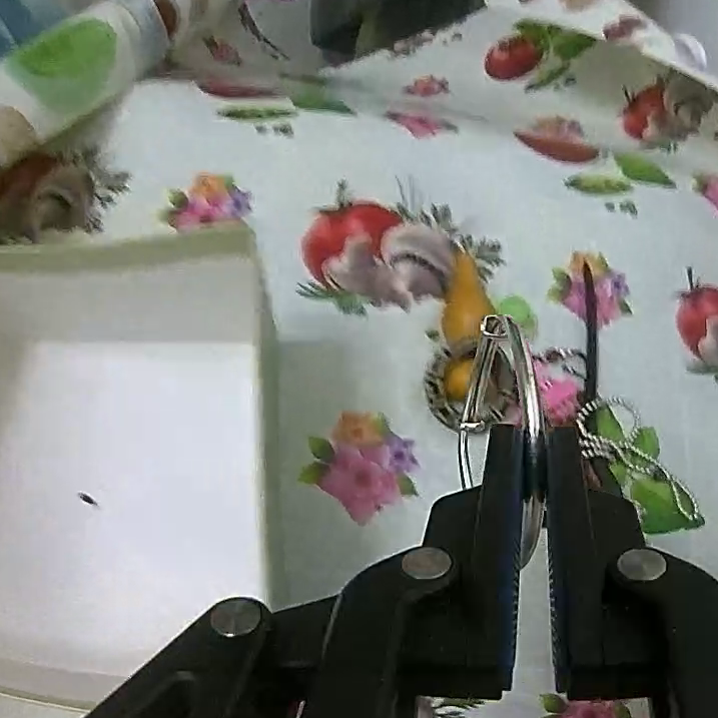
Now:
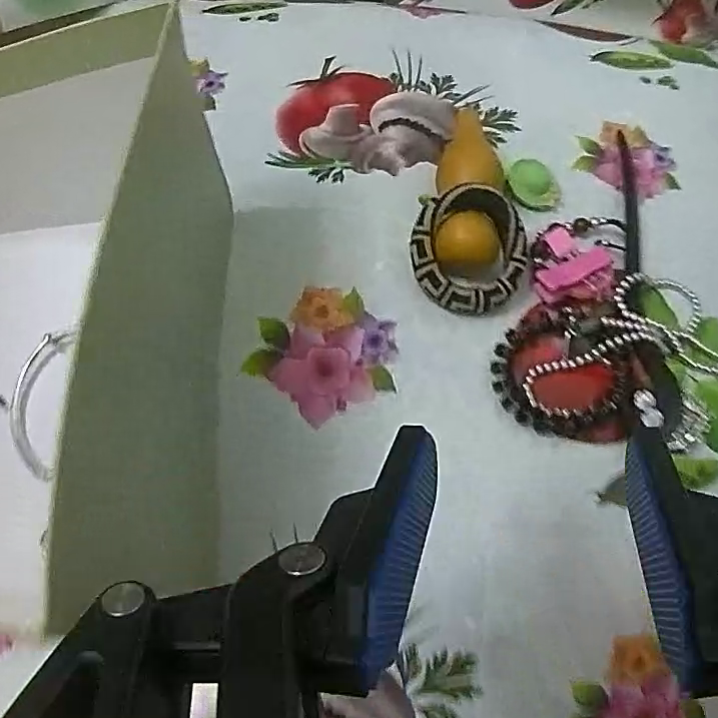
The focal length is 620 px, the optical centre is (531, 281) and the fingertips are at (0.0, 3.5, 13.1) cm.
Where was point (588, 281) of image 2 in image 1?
[558, 409]
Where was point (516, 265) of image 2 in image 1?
[505, 400]
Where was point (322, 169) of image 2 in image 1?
[346, 303]
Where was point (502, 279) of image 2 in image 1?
[494, 410]
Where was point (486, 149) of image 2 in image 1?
[483, 299]
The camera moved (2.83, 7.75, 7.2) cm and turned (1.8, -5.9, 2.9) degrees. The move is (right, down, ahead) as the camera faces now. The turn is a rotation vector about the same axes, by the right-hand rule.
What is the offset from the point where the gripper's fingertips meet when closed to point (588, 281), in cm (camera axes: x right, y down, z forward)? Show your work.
Match in image 1: (558, 409)
Lens distortion: small
Corrected for the turn = (558, 409) rotated by (-1.8, 5.9, -2.9) degrees = (630, 428)
Disparity in y = 428 - 281 = 147 px
Pixels from centre = 428 - 281 = 147 px
Depth = (focal length * move down - pixels from centre * move ahead) / disparity = (620 * 7.75 - 147 * 7.2) / 147 = (4805 - 1058.4) / 147 = 3746.6 / 147 = 25.5 cm
Right of the camera = (x - centre x) * depth / focal length = (588 - 531) * 25.5 / 620 = 2.3 cm
Down from the camera = (y - centre y) * depth / focal length = (281 - 281) * 25.5 / 620 = 0.0 cm
Offset = (right, down, depth) - fingertips = (2.3, 0.0, 25.5) - (0.0, 3.5, 13.1) = (2.3, -3.5, 12.4) cm
Is that point where the fingertips would close? no
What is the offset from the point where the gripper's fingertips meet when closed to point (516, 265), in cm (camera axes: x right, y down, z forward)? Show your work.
Match in image 1: (505, 400)
Lens distortion: small
Corrected for the turn = (505, 400) rotated by (-1.8, 5.9, -2.9) degrees = (576, 420)
Disparity in y = 420 - 265 = 155 px
Pixels from centre = 420 - 281 = 139 px
Depth = (focal length * move down - pixels from centre * move ahead) / disparity = (620 * 7.75 - 139 * 7.2) / 155 = (4805 - 1000.8) / 155 = 3804.2 / 155 = 24.5 cm
Right of the camera = (x - centre x) * depth / focal length = (516 - 531) * 24.5 / 620 = -0.6 cm
Down from the camera = (y - centre y) * depth / focal length = (265 - 281) * 24.5 / 620 = -0.6 cm
Offset = (right, down, depth) - fingertips = (-0.6, -0.6, 24.5) - (0.0, 3.5, 13.1) = (-0.6, -4.1, 11.4) cm
Is that point where the fingertips would close? no
